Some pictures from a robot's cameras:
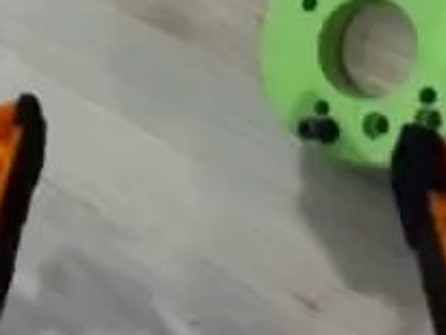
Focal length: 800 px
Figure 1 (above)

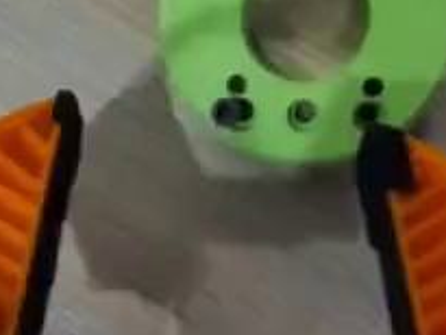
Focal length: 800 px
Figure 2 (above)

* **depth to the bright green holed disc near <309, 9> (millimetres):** 247
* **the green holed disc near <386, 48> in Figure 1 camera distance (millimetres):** 302
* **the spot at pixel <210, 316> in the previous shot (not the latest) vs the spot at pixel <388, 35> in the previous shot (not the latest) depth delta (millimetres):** 51
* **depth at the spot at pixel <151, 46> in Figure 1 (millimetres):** 358
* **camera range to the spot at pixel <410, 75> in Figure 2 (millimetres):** 229
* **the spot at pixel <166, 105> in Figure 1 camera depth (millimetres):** 356
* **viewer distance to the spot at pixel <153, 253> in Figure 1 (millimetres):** 366
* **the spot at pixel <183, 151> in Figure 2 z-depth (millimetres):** 261
